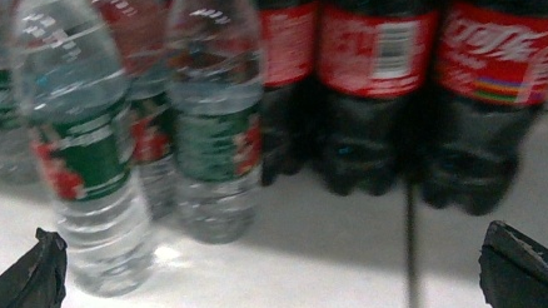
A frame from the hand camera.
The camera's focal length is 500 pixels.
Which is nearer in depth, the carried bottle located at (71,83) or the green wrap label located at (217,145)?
carried bottle
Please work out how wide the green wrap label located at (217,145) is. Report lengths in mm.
57
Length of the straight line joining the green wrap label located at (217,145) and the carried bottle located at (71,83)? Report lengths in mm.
106
